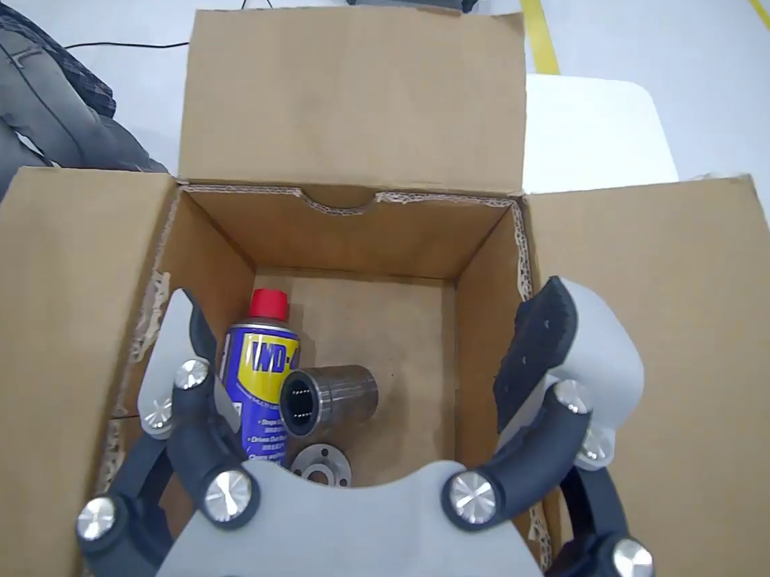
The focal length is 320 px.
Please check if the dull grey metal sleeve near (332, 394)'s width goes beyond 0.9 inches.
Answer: yep
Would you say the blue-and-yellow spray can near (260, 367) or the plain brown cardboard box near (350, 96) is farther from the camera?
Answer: the blue-and-yellow spray can
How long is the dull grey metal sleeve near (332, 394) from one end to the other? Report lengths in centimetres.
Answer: 8 centimetres
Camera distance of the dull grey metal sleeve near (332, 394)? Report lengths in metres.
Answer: 0.24 metres
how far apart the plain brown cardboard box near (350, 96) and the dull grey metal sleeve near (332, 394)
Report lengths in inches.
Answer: 8 inches
